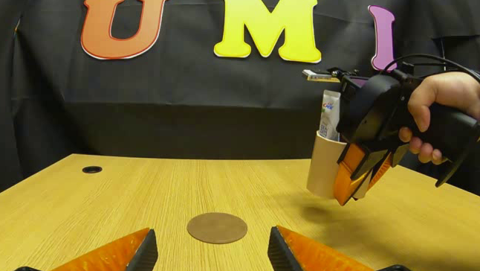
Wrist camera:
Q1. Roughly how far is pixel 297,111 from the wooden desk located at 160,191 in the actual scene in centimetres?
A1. 48.7

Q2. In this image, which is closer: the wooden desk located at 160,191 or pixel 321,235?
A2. pixel 321,235

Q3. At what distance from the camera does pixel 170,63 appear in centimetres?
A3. 62.9

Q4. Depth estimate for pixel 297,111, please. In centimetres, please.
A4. 72.6

